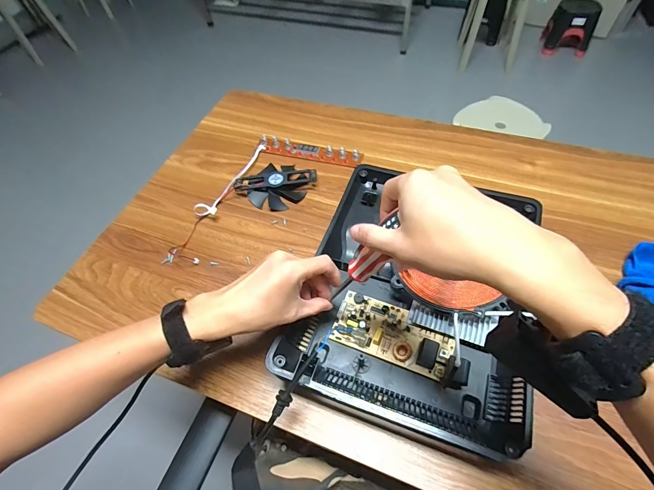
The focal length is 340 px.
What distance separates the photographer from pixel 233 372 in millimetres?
439

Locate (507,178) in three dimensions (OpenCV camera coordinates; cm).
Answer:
(31.3, -11.5, 59.7)

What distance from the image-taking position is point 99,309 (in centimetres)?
50.7

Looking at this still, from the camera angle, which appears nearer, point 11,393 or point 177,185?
point 11,393

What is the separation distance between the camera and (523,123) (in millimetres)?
1114

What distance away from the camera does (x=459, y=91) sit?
238.6 cm

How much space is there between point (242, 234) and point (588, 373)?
18.63 inches

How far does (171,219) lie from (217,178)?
0.12 metres

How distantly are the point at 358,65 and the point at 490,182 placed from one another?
7.407ft

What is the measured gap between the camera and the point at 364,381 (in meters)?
0.40

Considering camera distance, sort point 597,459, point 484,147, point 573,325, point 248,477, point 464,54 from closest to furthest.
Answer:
1. point 573,325
2. point 597,459
3. point 248,477
4. point 484,147
5. point 464,54

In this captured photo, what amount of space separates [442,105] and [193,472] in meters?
2.54

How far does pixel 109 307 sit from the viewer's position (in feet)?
1.67

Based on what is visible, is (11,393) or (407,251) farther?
(11,393)

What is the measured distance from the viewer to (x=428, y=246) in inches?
9.06

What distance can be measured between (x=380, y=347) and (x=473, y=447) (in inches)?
5.25

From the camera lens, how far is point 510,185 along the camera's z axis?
1.928ft

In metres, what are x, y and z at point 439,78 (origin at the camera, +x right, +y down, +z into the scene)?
(0.778, -1.151, 2.369)

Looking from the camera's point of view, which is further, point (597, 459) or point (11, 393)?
point (597, 459)

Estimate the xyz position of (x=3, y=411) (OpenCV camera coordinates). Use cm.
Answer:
(-25.8, 13.3, 27.5)

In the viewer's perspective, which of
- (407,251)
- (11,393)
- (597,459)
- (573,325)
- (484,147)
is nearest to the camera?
(573,325)

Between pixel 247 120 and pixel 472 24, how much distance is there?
1.96 m

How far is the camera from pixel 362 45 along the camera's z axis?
2.44 meters
